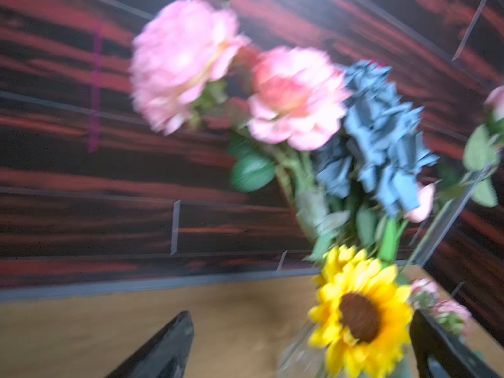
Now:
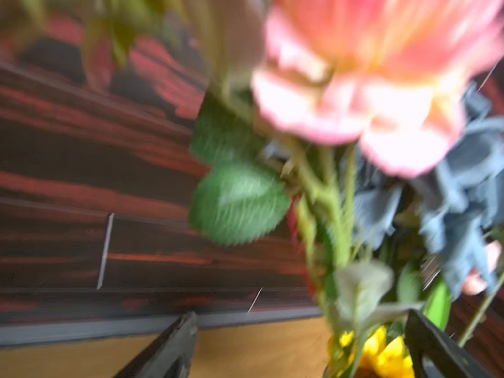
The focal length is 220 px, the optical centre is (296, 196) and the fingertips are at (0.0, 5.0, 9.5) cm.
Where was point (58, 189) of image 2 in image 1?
[146, 187]
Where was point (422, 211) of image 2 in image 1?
[358, 167]
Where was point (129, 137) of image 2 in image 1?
[183, 147]
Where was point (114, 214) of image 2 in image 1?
[179, 200]
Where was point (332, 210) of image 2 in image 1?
[295, 171]
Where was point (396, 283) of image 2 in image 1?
[356, 216]
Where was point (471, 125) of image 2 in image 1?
[388, 110]
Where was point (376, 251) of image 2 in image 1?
[344, 198]
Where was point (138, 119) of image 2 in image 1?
[188, 135]
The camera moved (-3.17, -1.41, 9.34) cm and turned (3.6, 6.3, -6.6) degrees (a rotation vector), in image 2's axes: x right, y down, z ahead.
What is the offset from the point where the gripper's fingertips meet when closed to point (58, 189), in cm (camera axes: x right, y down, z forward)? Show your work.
Same point in image 1: (146, 187)
Lens distortion: small
With the camera's turn undone = (146, 187) rotated by (-3.6, -6.3, 6.6) degrees = (110, 181)
Parallax in x = 110 - 58 = 52 px
Pixels from centre = 110 - 296 = -186 px
Depth = (focal length * move right - pixels from centre * move ahead) / parallax = (220 * (-3.17) - (-186) * 9.34) / 52 = (-697.4 - (-1737.24)) / 52 = 1039.84 / 52 = 20.0 cm
Right of the camera ~ -21.8 cm
Down from the camera ~ -0.6 cm
From the fingertips = (right, down, depth) - fingertips = (-21.8, -0.6, 20.0) - (0.0, 5.0, 9.5) = (-21.8, -5.6, 10.5) cm
Between the fingers? no
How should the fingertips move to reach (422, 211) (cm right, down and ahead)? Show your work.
Same point in image 1: (358, 167)
Lens distortion: small
With the camera's turn undone = (358, 167) rotated by (-3.6, -6.3, 6.6) degrees = (334, 187)
Parallax in x = 334 - 422 = -88 px
Pixels from centre = 334 - 296 = 38 px
Depth = (focal length * move right - pixels from centre * move ahead) / parallax = (220 * (-3.17) - 38 * 9.34) / (-88) = (-697.4 - 354.92) / (-88) = -1052.32 / (-88) = 12.0 cm
Right of the camera = (x - centre x) * depth / focal length = (422 - 296) * 12.0 / 220 = 6.9 cm
Down from the camera = (y - centre y) * depth / focal length = (211 - 196) * 12.0 / 220 = 0.8 cm
From the fingertips = (right, down, depth) - fingertips = (6.9, 0.8, 12.0) - (0.0, 5.0, 9.5) = (6.9, -4.2, 2.5) cm
Between the fingers? no
